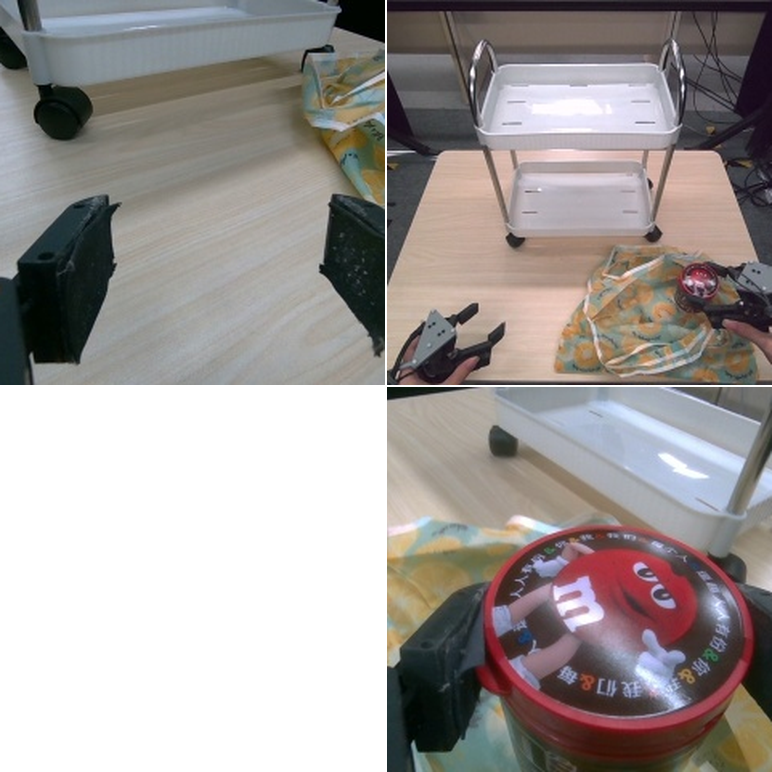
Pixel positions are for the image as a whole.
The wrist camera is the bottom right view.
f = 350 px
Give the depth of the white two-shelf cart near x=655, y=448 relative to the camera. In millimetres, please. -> 405 millimetres
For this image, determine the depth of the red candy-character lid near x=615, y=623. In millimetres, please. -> 79 millimetres
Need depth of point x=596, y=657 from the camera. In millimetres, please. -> 73 millimetres
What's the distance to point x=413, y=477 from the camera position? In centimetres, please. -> 38.7 centimetres
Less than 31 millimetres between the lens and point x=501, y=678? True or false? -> False
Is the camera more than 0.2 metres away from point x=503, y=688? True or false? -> False
